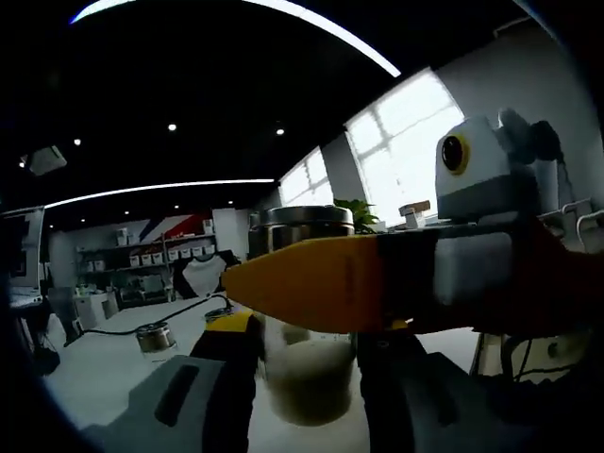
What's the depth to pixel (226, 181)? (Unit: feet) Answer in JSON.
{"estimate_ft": 12.1}
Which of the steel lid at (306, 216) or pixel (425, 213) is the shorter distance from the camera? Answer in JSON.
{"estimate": "steel lid at (306, 216)"}
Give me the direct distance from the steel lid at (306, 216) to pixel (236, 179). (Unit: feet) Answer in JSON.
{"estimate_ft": 13.4}
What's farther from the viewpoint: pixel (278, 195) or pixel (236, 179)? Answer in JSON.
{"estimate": "pixel (278, 195)"}
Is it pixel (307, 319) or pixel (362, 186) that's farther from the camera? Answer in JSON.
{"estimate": "pixel (362, 186)"}
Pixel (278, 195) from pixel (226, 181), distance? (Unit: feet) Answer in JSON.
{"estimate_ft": 4.4}
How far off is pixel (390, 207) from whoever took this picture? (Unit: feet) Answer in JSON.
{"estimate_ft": 8.1}
